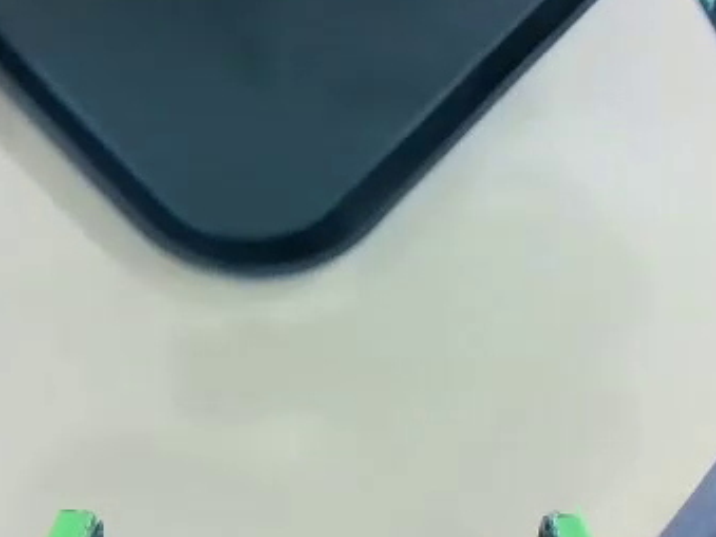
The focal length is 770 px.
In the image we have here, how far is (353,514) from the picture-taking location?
30.7cm

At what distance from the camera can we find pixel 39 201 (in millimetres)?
245

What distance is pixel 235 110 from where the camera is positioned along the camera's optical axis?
267 mm

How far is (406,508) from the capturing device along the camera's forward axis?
31.7 centimetres

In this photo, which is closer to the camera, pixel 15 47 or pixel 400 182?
pixel 15 47

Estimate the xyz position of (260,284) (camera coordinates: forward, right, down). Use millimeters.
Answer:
(281, -36, 6)

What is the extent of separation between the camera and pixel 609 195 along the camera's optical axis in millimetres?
342

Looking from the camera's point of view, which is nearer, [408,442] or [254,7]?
[254,7]

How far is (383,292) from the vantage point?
0.301 metres

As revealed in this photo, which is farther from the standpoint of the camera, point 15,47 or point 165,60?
point 165,60

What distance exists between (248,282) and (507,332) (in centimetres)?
11.9

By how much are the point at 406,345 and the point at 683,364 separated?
16.8 cm

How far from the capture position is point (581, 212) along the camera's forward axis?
336mm

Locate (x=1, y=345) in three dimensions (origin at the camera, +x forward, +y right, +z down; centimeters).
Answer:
(24.4, -12.4, 2.6)

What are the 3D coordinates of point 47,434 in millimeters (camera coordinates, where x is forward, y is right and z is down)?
(254, -112, 59)

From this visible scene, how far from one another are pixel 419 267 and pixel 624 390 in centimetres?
13.4

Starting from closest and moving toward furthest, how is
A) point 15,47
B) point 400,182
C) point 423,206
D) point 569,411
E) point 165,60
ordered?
point 15,47, point 165,60, point 400,182, point 423,206, point 569,411

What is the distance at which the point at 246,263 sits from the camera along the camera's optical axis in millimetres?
264

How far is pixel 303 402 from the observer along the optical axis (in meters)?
0.292

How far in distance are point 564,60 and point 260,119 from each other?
0.472ft

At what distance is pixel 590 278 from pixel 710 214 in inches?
3.56

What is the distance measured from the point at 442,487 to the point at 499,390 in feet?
0.163

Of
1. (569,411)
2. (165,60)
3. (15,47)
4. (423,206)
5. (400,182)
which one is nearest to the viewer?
(15,47)
